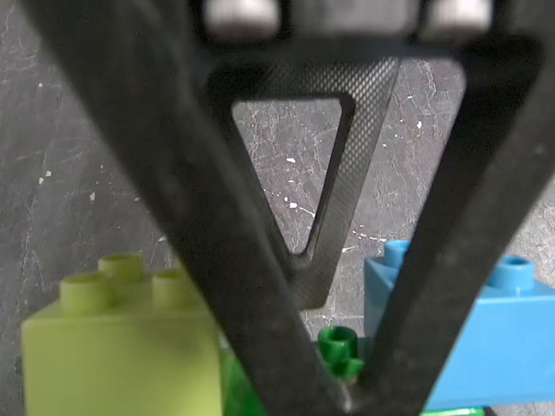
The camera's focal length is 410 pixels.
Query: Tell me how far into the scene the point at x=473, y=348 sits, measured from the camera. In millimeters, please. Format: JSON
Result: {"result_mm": 72}
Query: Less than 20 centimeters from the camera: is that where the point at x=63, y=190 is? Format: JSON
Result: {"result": false}
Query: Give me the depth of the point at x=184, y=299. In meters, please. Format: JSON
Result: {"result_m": 0.076}
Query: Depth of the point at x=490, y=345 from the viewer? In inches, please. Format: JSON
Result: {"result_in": 2.8}
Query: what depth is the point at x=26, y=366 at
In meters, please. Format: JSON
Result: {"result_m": 0.072}
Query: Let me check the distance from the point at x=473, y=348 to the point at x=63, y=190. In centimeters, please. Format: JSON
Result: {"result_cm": 34.1}
